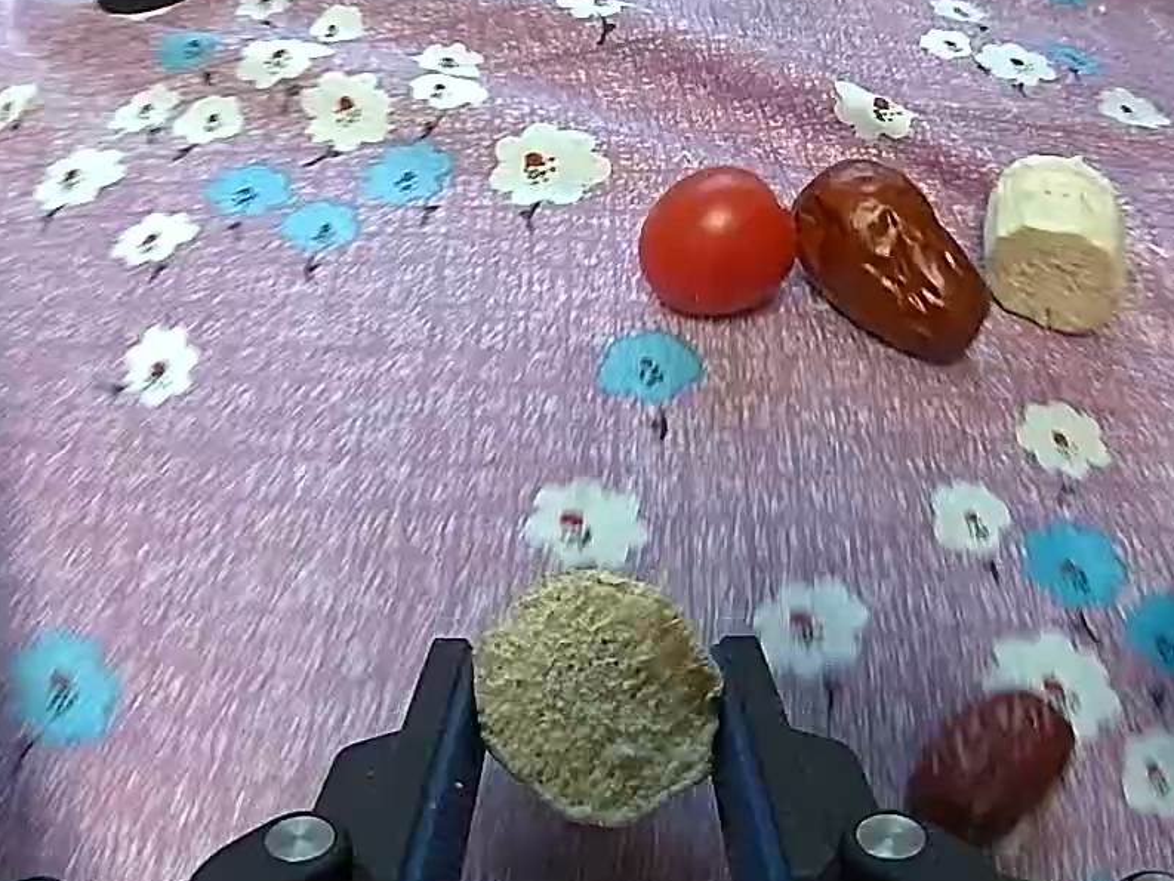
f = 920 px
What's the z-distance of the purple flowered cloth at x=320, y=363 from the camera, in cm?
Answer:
18.4
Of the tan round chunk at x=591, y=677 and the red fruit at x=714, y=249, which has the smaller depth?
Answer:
tan round chunk
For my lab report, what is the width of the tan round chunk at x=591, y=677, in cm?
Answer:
2.8
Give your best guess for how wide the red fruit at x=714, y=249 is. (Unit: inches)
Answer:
1.3
